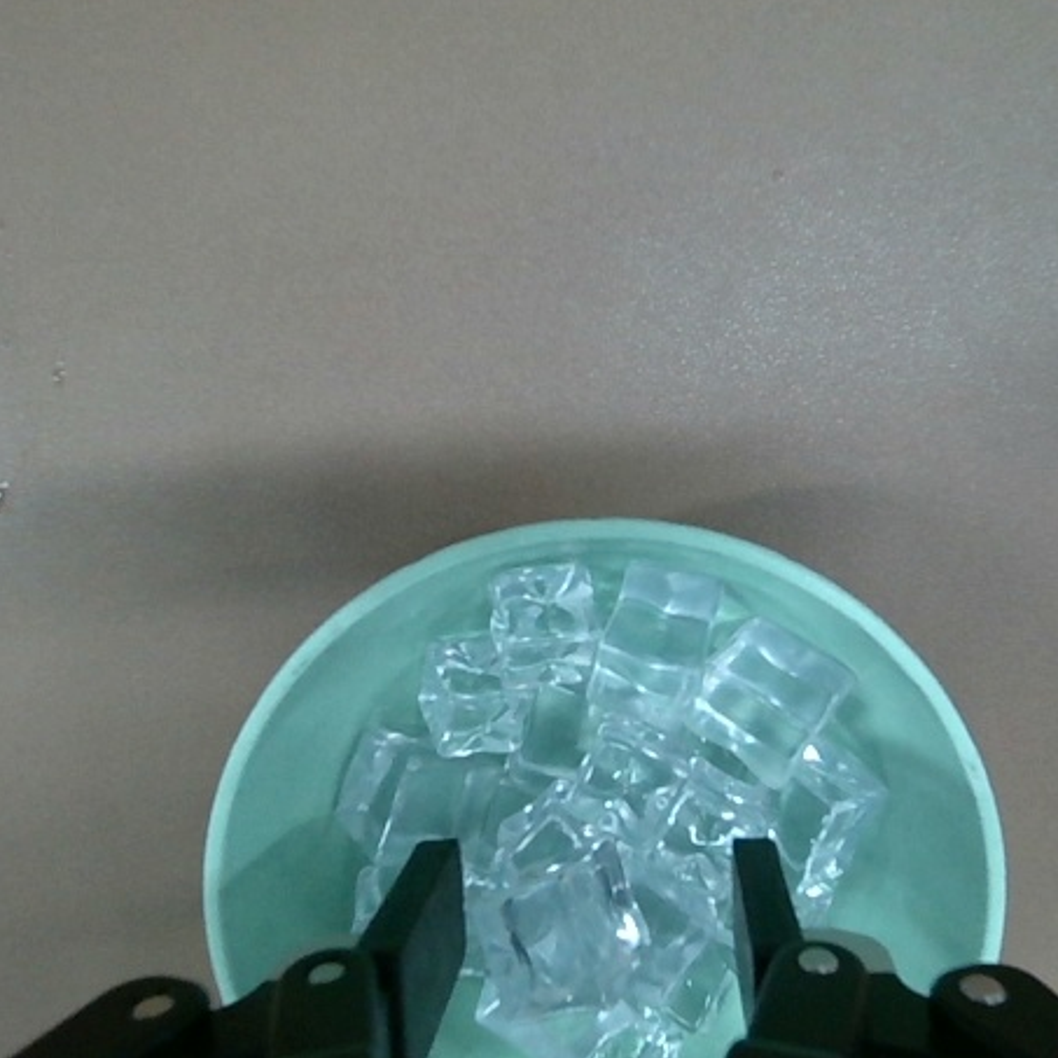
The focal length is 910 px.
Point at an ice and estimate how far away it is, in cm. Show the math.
Position in the image: (771, 687)
Edges: (713, 660), (817, 732)
Span in the image = √((817 - 713)² + (732 - 660)²) = 126 px
Physical span ≈ 2.3 cm
Depth = focal length · physical span / span in the image = 910 · 2.3 / 126 = 16.6 cm
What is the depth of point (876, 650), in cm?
14.9
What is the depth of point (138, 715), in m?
0.20
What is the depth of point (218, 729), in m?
0.20
